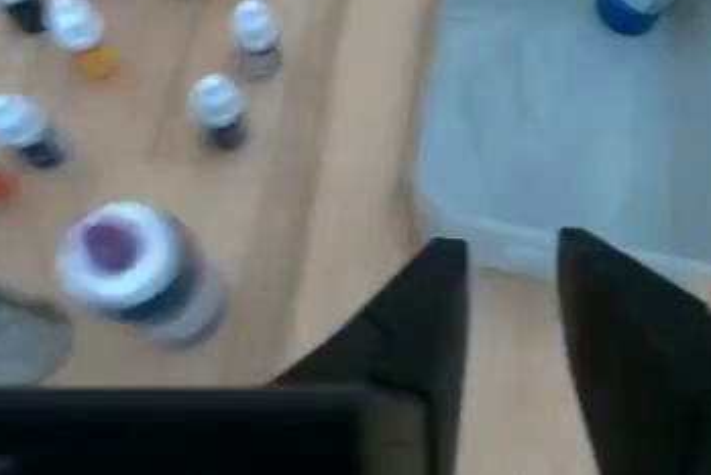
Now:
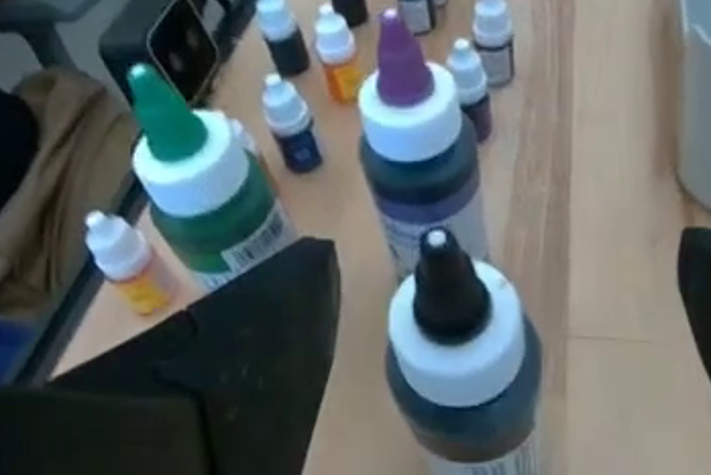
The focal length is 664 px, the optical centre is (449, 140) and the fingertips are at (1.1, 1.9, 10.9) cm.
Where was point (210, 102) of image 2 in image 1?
out of view
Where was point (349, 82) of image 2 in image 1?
[98, 64]
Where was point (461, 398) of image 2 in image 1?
out of view
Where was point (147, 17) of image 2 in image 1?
out of view
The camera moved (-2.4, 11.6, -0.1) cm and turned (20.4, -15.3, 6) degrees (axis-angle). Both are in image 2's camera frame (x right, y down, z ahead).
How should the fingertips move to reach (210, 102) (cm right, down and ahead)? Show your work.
Same point in image 1: out of view, so can't triangulate
Depth by eye ≈ 33.3 cm
Right of the camera = (x - centre x) × depth / focal length = (210 - 449) × 33.3 / 664 = -12.0 cm
Down from the camera = (y - centre y) × depth / focal length = (102 - 140) × 33.3 / 664 = -1.9 cm
From the fingertips = (right, down, depth) - fingertips = (-12.0, -1.9, 33.3) - (1.1, 1.9, 10.9) = (-13.1, -3.8, 22.4) cm
Between the fingers? no
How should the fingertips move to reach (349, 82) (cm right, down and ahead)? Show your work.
Same point in image 1: (98, 64)
Lens distortion: small
Without the rotation = (98, 64) rotated by (-20.4, 15.3, -6) degrees = (302, 327)
Shift in y = 327 - 82 = 245 px
Pixels from centre = 327 - 140 = 187 px
Depth = (focal length × move down - pixels from centre × move ahead) / shift = (664 × 11.6 - 187 × (-0.1)) / 245 = (7702.4 - (-18.7)) / 245 = 7721.1 / 245 = 31.5 cm
Right of the camera = (x - centre x) × depth / focal length = (349 - 449) × 31.5 / 664 = -4.7 cm
Down from the camera = (y - centre y) × depth / focal length = (82 - 140) × 31.5 / 664 = -2.8 cm
From the fingertips = (right, down, depth) - fingertips = (-4.7, -2.8, 31.5) - (1.1, 1.9, 10.9) = (-5.8, -4.7, 20.6) cm
Between the fingers? no
